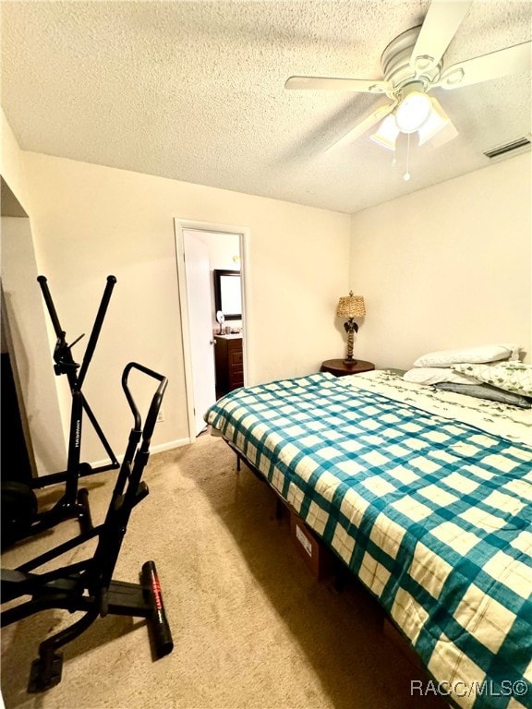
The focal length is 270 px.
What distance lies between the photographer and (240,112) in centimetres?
152

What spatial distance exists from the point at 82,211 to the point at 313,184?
1922 mm

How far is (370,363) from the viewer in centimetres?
333

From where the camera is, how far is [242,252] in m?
2.78

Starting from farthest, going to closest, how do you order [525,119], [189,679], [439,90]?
[525,119] > [439,90] > [189,679]

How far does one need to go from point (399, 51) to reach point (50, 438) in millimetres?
2972

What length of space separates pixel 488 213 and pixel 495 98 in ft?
3.25

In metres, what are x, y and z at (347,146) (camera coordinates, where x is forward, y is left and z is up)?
(1.89, -0.56, 1.43)

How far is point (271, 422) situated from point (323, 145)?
190cm

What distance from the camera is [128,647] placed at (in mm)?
1119

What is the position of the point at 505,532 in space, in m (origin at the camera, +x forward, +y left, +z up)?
(0.84, -0.73, -0.54)

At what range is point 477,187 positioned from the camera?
7.47ft

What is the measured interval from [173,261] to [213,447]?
1.77 m

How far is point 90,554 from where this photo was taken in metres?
1.52

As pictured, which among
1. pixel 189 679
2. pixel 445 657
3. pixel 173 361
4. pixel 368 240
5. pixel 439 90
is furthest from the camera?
pixel 368 240

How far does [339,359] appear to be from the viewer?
11.5ft

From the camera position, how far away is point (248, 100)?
1.44 meters

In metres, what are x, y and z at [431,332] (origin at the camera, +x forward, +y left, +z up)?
(2.71, -1.64, 0.21)

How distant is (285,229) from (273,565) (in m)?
2.92

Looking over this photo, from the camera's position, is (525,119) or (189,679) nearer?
(189,679)

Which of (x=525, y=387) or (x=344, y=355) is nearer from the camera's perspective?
(x=525, y=387)

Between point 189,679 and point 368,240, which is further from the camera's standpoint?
point 368,240

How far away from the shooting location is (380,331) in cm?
323
